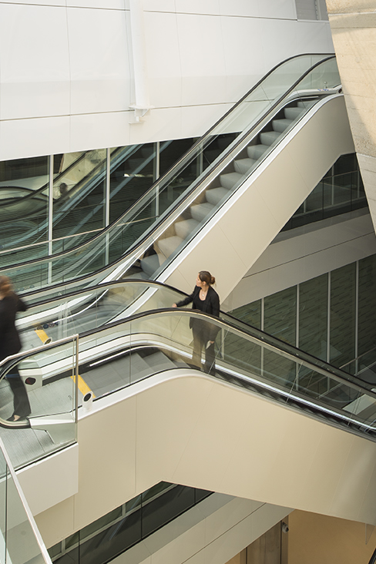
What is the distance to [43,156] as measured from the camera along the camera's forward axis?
1090 cm

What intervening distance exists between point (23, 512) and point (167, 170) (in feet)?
29.0

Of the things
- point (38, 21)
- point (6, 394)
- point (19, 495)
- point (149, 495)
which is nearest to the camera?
point (19, 495)

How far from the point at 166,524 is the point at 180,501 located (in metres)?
0.58

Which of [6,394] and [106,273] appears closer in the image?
[6,394]

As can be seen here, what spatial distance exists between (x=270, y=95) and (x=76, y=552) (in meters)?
9.80

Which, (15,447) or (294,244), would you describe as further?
(294,244)

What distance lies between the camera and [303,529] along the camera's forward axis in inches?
695

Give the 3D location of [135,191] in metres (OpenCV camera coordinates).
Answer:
(-1.05, -1.87, 12.70)

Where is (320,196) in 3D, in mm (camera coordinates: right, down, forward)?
(3629, -2318, 16299)

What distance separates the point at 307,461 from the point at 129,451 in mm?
3674

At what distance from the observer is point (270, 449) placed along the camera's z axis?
9.54 m

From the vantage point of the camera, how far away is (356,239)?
17467 mm

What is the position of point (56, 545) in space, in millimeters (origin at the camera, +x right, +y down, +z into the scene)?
(-2485, 5033, 11937)

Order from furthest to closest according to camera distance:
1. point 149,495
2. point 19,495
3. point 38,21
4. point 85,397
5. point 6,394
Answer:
point 149,495
point 38,21
point 85,397
point 6,394
point 19,495

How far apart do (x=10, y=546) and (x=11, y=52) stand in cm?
787

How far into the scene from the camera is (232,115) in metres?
12.4

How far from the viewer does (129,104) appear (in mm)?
11644

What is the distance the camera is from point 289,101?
485 inches

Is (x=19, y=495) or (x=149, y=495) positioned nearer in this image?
(x=19, y=495)

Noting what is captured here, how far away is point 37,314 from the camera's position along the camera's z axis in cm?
861

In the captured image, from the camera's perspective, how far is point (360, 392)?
11336 millimetres

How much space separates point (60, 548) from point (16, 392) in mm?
6761
